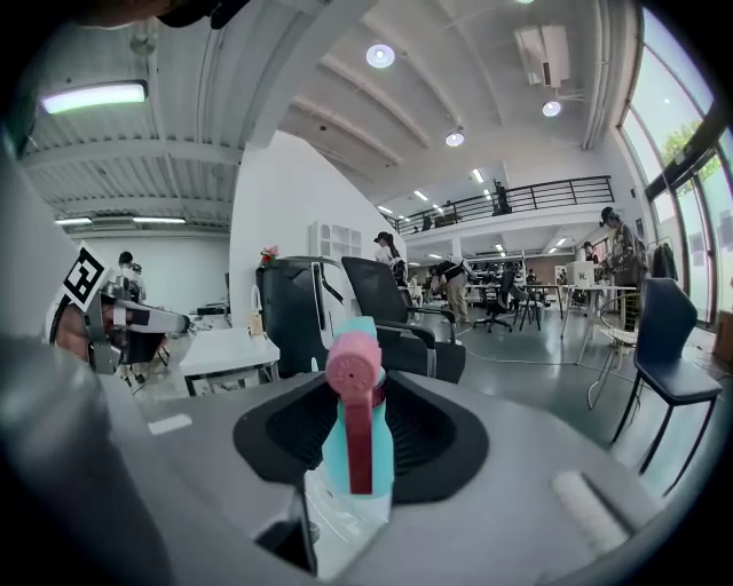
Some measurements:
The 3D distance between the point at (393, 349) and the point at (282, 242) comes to 2.19m.
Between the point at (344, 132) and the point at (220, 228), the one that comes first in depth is the point at (220, 228).
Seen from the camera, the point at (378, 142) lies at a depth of 4.93m.
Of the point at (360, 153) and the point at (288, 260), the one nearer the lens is the point at (288, 260).
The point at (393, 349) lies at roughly 0.90m from the camera.
